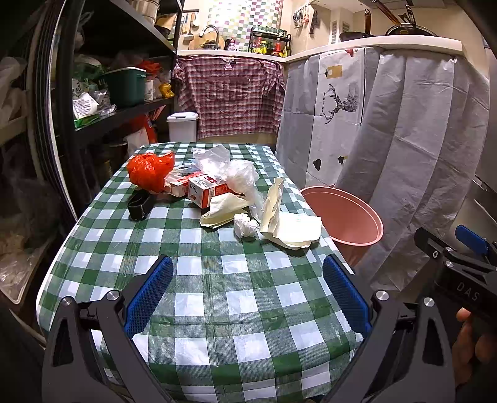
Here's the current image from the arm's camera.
Would someone be mistaken to describe the orange bag near (147, 170) as bigger than the tissue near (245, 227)?
No
Cropping away the half of the image with the orange bag near (147, 170), which half would be kept, left or right?
Right
